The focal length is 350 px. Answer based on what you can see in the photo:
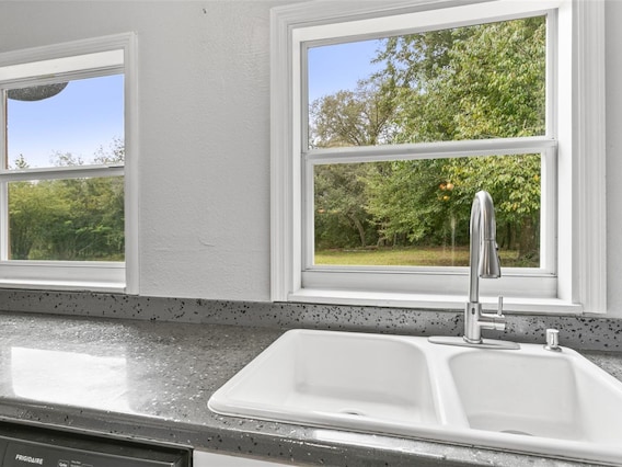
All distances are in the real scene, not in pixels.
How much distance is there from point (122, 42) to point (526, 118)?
1.60m

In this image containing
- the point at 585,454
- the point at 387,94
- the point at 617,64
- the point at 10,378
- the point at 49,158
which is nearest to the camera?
the point at 585,454

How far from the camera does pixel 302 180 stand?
4.70 feet

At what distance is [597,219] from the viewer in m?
1.05

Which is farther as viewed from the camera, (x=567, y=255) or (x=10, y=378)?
(x=567, y=255)

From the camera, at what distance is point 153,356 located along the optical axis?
1.00 metres

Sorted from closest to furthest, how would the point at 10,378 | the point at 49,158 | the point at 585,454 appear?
the point at 585,454 → the point at 10,378 → the point at 49,158

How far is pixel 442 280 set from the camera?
1296 mm

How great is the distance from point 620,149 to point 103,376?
1564 mm

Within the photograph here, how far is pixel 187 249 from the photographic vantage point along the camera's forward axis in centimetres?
138

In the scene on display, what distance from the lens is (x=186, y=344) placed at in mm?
1097

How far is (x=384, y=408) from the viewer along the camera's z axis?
1.04 m

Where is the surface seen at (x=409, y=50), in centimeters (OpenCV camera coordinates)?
(38, -71, 137)

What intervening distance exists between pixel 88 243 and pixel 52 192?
0.35m

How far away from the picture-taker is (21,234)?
6.00ft

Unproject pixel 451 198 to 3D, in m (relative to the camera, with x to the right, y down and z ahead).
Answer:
(0.53, -0.13, 1.32)

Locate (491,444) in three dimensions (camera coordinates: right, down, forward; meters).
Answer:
(0.28, 0.33, 0.56)

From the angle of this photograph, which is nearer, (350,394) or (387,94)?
(350,394)

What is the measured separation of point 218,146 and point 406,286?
0.89 meters

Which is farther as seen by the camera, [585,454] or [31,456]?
[31,456]

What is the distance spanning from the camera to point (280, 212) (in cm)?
129

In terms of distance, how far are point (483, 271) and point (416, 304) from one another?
298 millimetres

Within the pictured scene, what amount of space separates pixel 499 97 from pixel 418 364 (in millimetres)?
989
